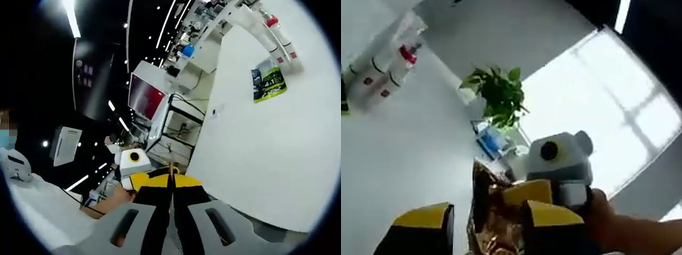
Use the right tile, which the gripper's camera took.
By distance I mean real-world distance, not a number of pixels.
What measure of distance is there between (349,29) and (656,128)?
286.0cm

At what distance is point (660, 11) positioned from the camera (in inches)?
73.60

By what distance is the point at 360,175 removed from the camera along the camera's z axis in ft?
0.845

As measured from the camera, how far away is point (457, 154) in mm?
692

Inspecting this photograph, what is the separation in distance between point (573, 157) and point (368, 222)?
25.3 cm

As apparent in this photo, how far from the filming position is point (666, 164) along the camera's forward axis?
221.0 cm

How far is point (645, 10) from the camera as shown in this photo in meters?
2.045

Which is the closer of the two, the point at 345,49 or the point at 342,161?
the point at 342,161

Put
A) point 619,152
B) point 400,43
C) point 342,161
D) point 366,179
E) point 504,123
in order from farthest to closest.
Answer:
point 619,152
point 504,123
point 400,43
point 366,179
point 342,161

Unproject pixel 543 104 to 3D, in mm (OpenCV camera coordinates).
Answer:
(371, -261, 2667)

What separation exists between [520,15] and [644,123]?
209.5cm

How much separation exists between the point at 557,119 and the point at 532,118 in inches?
11.43

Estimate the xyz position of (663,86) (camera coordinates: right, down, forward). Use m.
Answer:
(1.900, -0.425, 2.383)

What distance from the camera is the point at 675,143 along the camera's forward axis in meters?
2.221

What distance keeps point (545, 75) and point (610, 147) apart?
1.136m

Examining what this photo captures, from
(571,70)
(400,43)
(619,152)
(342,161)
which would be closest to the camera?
(342,161)

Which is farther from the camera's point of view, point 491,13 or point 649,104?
point 491,13

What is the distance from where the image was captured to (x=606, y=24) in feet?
8.721

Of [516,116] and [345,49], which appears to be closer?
[345,49]

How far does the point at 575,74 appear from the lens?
8.718 ft

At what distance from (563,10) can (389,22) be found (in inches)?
101.74

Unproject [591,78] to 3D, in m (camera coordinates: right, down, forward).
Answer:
(0.964, -0.561, 2.607)

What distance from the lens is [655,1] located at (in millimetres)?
1827
